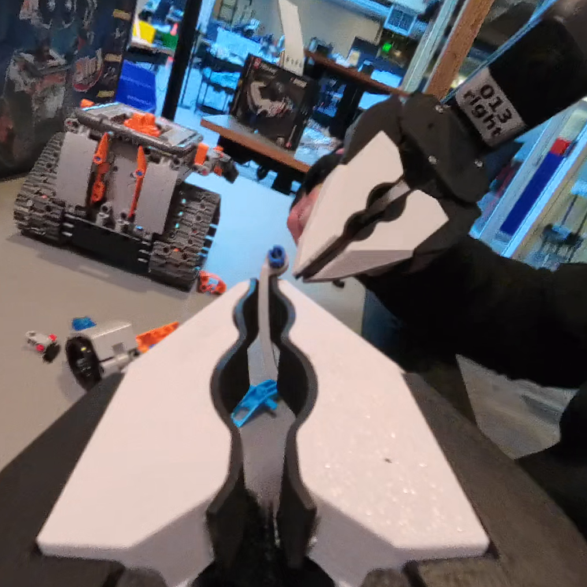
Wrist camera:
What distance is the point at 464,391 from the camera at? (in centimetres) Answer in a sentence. The estimated depth of the point at 464,391 from the camera is 42.0 centimetres.
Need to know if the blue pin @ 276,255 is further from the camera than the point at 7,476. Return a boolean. true
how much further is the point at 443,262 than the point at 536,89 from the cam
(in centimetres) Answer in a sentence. From the viewpoint, the point at 443,262 is farther than the point at 536,89 by approximately 17.1 centimetres.
